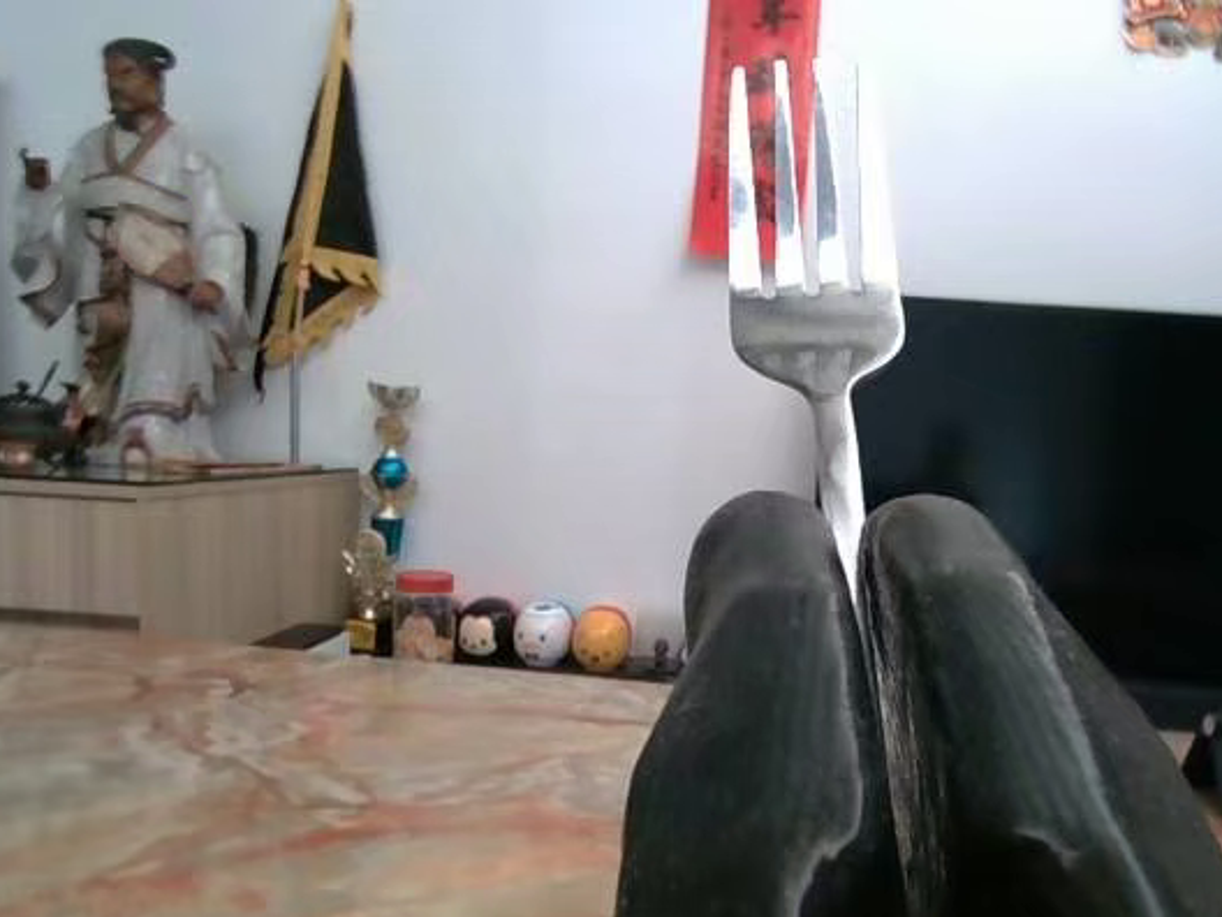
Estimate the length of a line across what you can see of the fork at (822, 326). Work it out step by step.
Actual size ~ 2.2 cm
Edge pixels: (732, 326), (903, 326)
Apparent size = 903 - 732 = 171 px
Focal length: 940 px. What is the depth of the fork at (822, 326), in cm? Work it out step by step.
Depth = focal length * actual size / apparent size = 940 * 2.2 / 171 = 12.1 cm
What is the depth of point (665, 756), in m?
0.064
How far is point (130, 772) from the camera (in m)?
0.661
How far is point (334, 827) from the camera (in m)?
0.592
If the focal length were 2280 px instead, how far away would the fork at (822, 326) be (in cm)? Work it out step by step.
Depth = focal length * actual size / apparent size = 2280 * 2.2 / 171 = 29.3 cm
